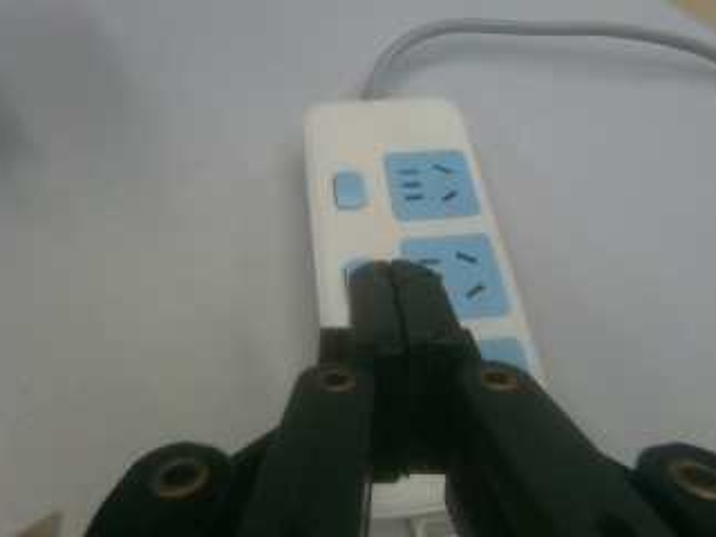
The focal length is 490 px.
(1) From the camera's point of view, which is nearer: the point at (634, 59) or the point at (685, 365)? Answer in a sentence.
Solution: I'd say the point at (685, 365).
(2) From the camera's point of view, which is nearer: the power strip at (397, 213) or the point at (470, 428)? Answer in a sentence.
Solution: I'd say the point at (470, 428).
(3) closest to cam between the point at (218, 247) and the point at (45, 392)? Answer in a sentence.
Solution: The nearer one is the point at (45, 392).
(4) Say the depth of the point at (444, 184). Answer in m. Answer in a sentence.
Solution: The point at (444, 184) sits about 0.196 m away.
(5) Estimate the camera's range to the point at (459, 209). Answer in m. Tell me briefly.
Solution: 0.190 m, roughly.
